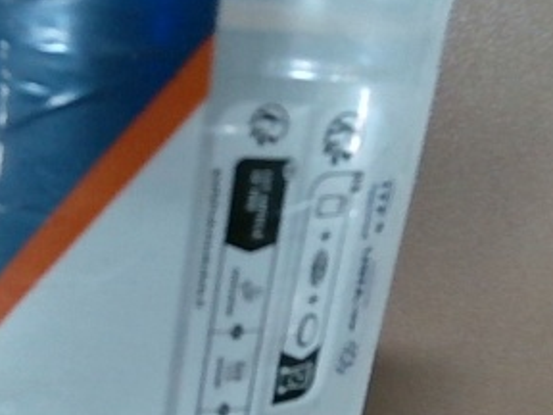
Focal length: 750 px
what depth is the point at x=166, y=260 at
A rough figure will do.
0.09 metres from the camera.

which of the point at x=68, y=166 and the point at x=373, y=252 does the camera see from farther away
The more distant is the point at x=373, y=252.

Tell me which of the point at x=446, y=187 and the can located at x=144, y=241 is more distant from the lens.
That's the point at x=446, y=187.

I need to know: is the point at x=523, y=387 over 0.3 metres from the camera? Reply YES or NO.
NO

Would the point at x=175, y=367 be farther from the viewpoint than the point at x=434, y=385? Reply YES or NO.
NO

